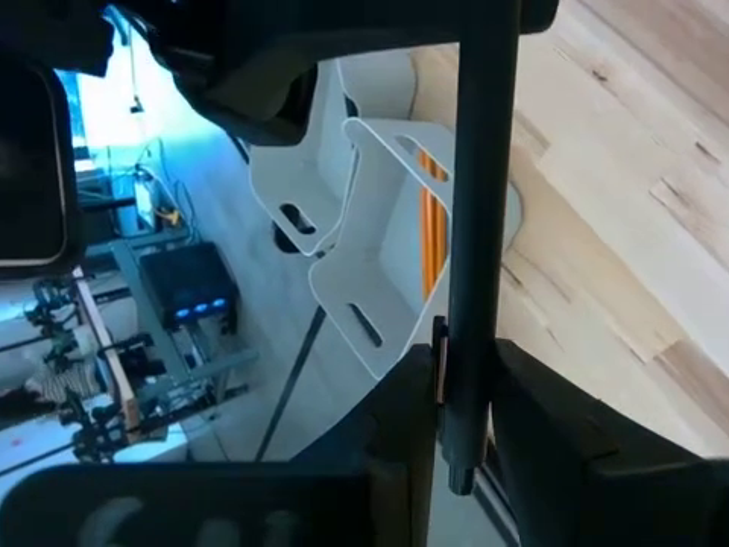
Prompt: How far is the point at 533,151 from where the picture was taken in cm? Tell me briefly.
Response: The depth is 33.4 centimeters.

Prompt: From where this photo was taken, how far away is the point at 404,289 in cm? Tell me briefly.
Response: It's 49.7 centimeters away.

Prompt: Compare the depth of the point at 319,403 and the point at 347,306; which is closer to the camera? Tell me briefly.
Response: The point at 347,306 is the nearer one.

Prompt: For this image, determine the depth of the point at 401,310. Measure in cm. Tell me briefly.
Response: It's roughly 49.0 centimeters from the lens.

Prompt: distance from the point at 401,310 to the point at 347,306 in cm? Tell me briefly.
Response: Just about 5.4 centimeters.

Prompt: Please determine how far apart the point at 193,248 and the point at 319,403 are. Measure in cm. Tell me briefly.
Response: I get 139.2 centimeters.

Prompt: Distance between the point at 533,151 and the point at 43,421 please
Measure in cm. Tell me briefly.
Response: Best guess: 421.6 centimeters.

